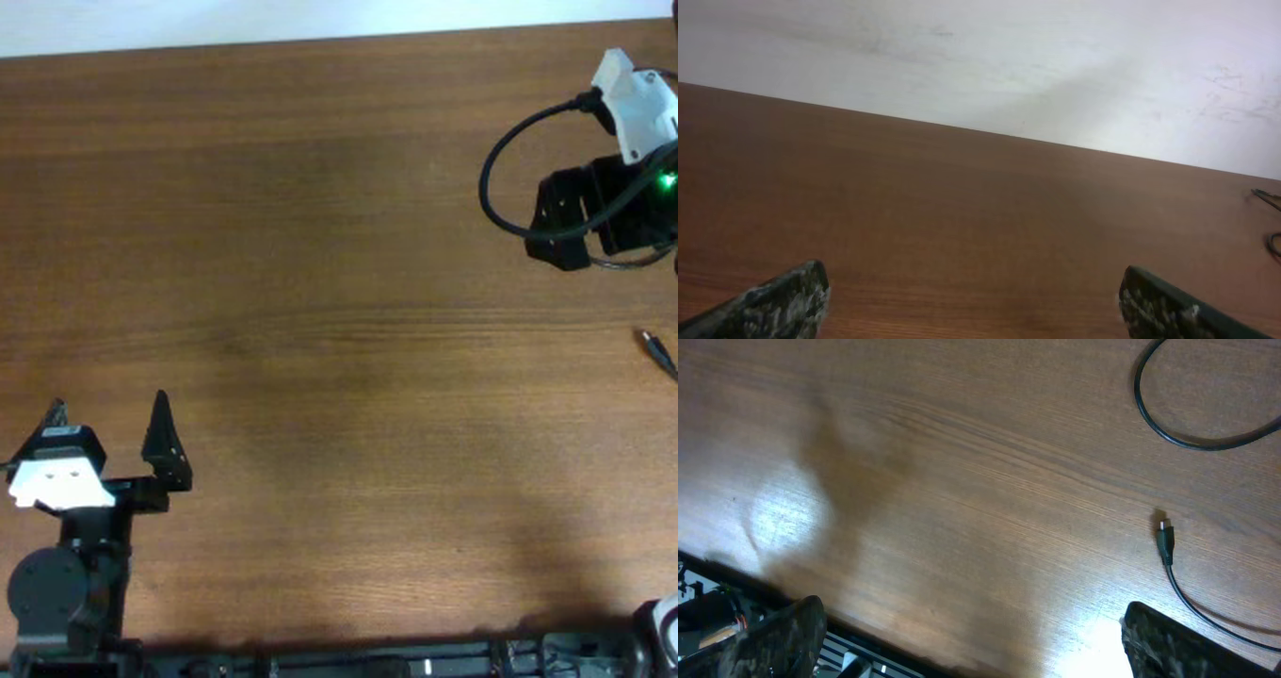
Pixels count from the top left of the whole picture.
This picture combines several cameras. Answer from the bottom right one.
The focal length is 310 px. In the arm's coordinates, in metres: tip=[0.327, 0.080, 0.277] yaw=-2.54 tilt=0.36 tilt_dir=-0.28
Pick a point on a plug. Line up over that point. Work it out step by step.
Plug: at (1165, 531)
Where the gripper would land: (1033, 500)
Gap right in the picture ≈ 0.146 m
Gap up in the picture ≈ -0.030 m
Picture right, in the arm's axes = (cos(yaw), sin(yaw)) = (cos(-2.54), sin(-2.54)) = (-0.824, -0.566)
Picture up, in the arm's axes = (-sin(yaw), cos(yaw)) = (0.566, -0.824)
Move = gap right × picture right + gap up × picture up = 0.146 × (-0.824, -0.566) + (-0.030) × (0.566, -0.824) = (-0.137, -0.058) m
Goal = tip + move = (0.327, 0.080) + (-0.137, -0.058) = (0.190, 0.022) m
Distance to move = √((-0.137)² + (-0.058)²) = 0.149 m
Lined up before the move (within 0.02 m)? 0.149 ≥ 0.02, so no
